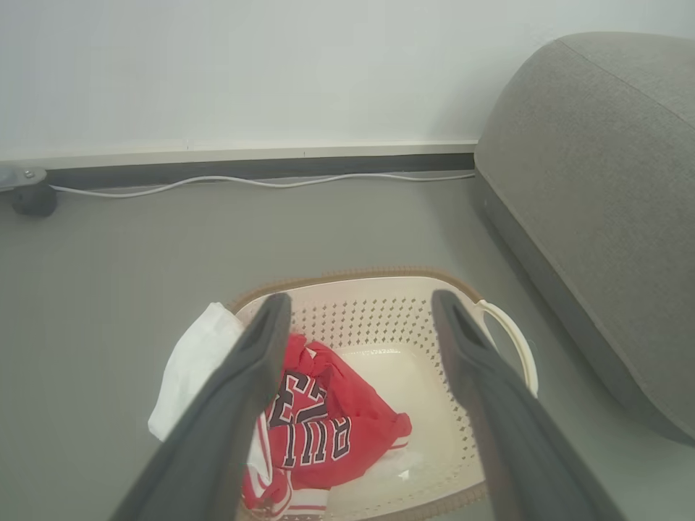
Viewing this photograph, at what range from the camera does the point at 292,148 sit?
2.335ft

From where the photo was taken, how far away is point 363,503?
1.190 feet

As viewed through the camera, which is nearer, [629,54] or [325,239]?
[629,54]

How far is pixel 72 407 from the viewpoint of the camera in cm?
43.1

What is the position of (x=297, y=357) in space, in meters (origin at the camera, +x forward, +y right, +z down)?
(0.418, -0.058, 0.115)

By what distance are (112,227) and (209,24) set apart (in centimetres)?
36.9

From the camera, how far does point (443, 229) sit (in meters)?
0.70

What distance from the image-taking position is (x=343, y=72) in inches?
24.66

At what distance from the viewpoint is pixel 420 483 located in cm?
38.2

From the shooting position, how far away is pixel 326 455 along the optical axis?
1.187ft

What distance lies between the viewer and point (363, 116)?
70.0 cm

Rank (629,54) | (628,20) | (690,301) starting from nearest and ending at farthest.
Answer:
(690,301), (629,54), (628,20)

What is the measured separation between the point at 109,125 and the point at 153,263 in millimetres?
250

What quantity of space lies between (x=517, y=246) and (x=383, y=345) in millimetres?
299

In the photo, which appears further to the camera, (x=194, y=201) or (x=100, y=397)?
(x=194, y=201)

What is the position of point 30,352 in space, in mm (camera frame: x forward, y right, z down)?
(471, -423, 123)

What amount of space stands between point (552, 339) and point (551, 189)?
24.4 cm

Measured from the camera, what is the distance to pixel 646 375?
36.4 cm

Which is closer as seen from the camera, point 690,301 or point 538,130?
point 690,301

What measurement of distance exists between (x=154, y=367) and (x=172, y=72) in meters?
0.45

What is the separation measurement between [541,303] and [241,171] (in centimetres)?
62.3

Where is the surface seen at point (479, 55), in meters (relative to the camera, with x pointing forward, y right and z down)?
(0.646, 0.247, -0.384)

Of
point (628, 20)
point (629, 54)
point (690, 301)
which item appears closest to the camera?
point (690, 301)
